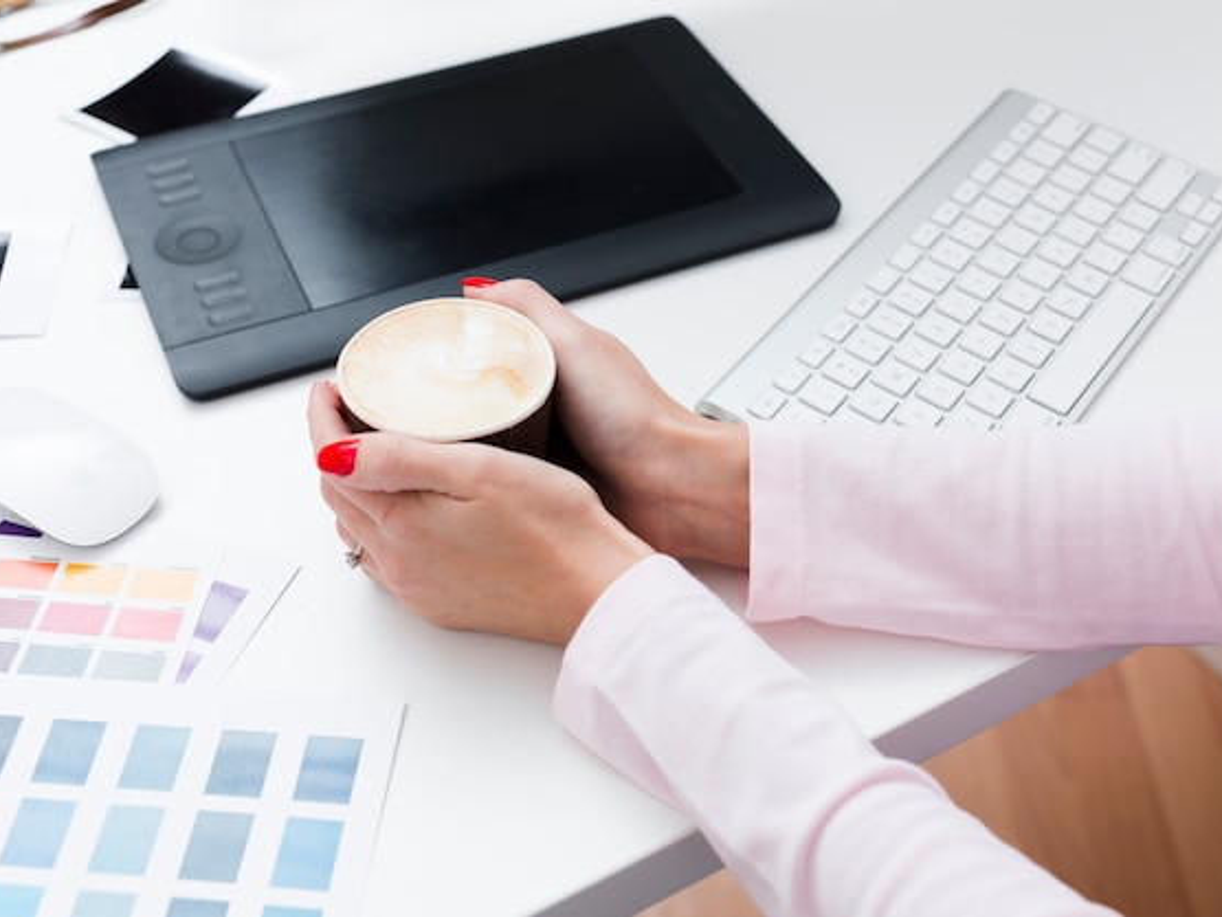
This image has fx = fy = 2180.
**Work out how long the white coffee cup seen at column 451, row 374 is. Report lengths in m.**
Approximately 0.089 meters.

